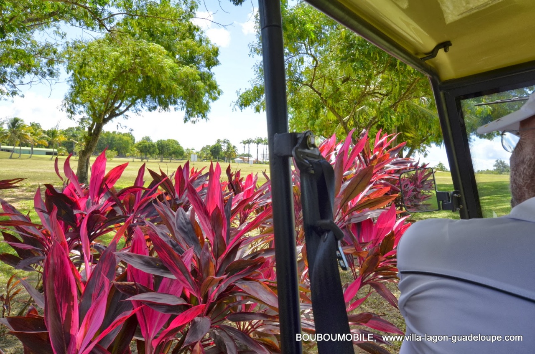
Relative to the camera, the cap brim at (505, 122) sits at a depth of 769 millimetres.
